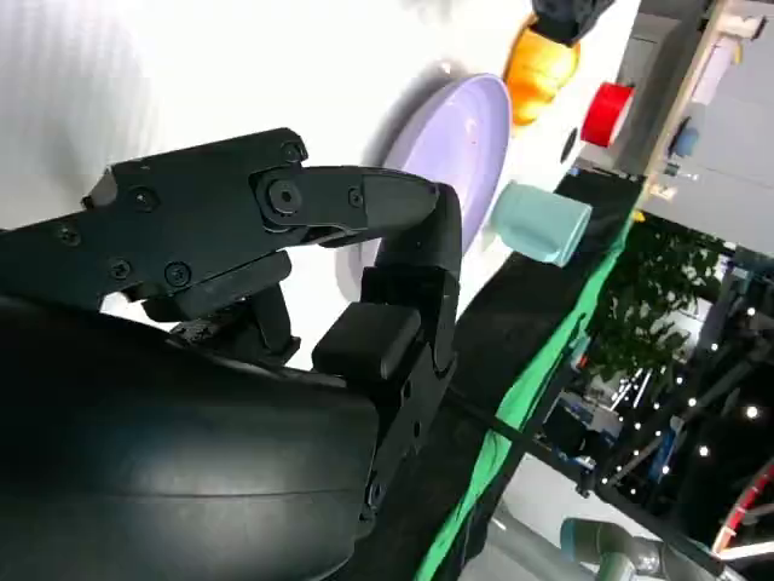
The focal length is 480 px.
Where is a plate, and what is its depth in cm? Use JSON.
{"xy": [454, 145], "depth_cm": 37.8}
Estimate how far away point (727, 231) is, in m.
2.309
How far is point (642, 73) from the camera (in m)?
1.726
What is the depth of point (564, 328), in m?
1.027
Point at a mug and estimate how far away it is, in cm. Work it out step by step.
Location: (538, 224)
Endpoints: (527, 256), (549, 191)
Span in the image = sqrt((549 - 527)^2 + (256 - 191)^2) = 69 px
Actual span ≈ 8.0 cm
Distance from the camera = focal length * actual span / span in the image = 480 * 8.0 / 69 = 55.7 cm
